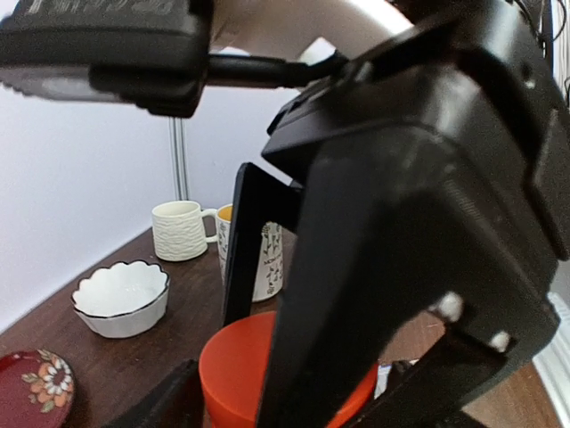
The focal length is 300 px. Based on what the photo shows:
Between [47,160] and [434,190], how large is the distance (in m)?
0.57

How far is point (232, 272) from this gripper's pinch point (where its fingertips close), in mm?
43

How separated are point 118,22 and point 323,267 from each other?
0.175 feet

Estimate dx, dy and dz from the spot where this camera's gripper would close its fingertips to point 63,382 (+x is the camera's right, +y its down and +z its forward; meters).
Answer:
(-0.241, 0.113, 0.126)

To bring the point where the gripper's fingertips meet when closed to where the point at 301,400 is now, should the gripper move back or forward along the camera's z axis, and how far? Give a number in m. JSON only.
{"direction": "back", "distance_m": 0.049}

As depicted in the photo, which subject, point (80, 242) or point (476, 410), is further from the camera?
point (80, 242)

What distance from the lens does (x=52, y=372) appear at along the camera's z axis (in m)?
0.23

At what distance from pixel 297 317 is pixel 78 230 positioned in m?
0.59

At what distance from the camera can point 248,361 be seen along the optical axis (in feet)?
0.25

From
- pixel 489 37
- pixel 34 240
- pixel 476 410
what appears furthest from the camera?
pixel 34 240

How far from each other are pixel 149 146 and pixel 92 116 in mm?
199

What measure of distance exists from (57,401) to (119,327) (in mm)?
119

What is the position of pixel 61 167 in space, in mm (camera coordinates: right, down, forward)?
(-411, -100, 418)

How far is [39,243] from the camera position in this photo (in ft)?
1.24

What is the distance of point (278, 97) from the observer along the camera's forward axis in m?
0.69

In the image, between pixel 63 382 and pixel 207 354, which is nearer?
pixel 207 354

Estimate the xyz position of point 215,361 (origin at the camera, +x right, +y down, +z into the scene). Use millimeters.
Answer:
(-22, 39, 76)

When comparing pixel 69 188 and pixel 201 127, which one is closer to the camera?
pixel 69 188

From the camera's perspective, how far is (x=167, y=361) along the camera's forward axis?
28.8 cm

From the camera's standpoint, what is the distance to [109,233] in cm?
55.2

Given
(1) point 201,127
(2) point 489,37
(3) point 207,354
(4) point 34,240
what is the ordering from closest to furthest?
(2) point 489,37, (3) point 207,354, (4) point 34,240, (1) point 201,127

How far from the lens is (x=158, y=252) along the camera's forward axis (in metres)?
0.50

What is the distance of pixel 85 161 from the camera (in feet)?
1.55

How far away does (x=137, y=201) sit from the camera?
0.64m

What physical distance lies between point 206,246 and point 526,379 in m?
0.54

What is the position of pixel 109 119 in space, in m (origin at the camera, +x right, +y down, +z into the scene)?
(-0.385, -0.218, 0.521)

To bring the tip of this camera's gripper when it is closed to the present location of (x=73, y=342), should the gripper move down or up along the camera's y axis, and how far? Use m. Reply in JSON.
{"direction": "down", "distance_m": 0.099}
